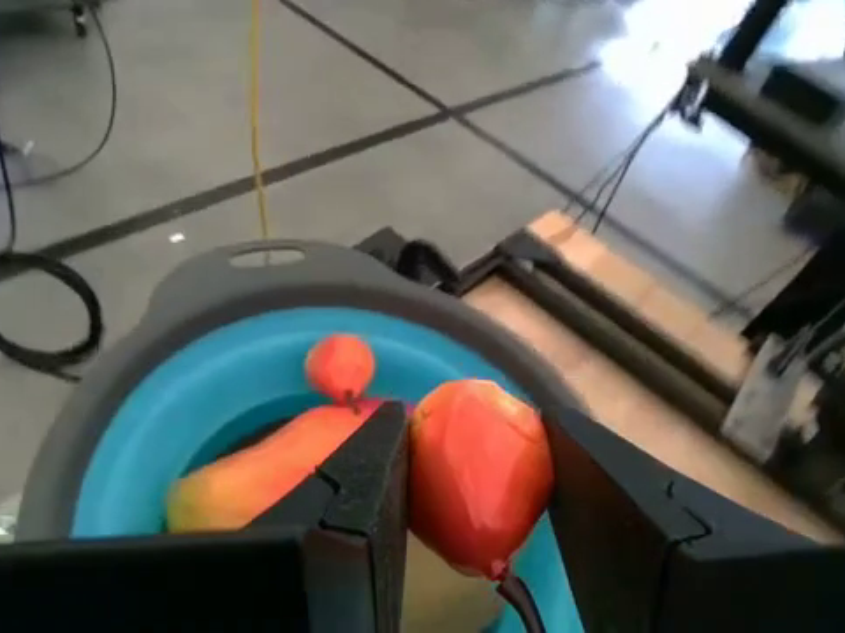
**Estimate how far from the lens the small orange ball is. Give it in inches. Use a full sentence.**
Looking through the camera, the small orange ball is about 9.6 inches away.

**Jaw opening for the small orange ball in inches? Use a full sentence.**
A gripper closing on the small orange ball needs an opening of about 1.2 inches.

